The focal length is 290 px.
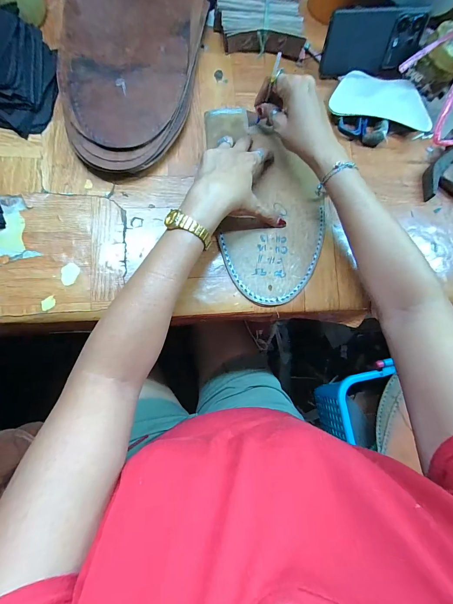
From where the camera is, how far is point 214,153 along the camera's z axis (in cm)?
36.5

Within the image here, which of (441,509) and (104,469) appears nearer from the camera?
(441,509)

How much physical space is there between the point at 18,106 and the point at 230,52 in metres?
0.324

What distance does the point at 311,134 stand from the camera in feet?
1.176

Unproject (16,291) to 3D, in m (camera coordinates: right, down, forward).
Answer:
(-0.256, -0.013, 0.360)

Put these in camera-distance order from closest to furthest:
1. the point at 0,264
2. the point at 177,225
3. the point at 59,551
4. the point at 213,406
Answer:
the point at 59,551 → the point at 177,225 → the point at 0,264 → the point at 213,406

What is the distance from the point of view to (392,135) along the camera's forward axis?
0.482 metres

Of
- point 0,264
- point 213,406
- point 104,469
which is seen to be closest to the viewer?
point 104,469

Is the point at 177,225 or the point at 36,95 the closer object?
the point at 177,225

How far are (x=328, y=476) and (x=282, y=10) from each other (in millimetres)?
634

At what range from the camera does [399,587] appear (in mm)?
163

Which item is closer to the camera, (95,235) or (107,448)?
(107,448)

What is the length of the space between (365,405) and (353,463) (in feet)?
1.112

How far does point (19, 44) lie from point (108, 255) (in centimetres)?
31.5

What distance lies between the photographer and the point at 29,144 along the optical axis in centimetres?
40.2

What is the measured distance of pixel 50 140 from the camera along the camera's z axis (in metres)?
0.409

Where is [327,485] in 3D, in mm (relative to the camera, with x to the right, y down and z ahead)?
(77, 140, 224)

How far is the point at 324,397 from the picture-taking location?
0.600 metres

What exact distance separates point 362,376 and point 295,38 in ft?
1.813

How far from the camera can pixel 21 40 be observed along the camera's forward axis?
0.399 m

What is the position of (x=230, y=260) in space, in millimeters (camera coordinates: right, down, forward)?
(6, -56, 401)

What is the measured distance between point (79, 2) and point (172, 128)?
0.751 ft

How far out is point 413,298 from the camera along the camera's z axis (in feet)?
1.044
